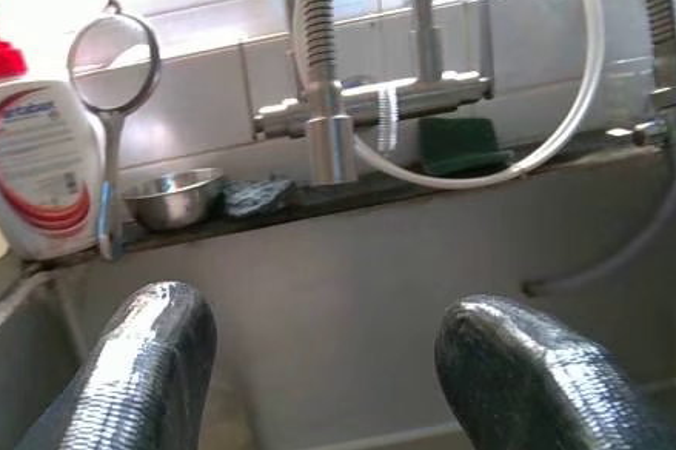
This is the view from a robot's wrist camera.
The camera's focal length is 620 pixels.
I'm about to grab the smaller steel bowl located at (173, 201). How wide is it (cm)? Best guess: 7.6 cm.
What's the range from the camera to the bottle located at (30, 131) (cm)? It's about 45.7 cm away.
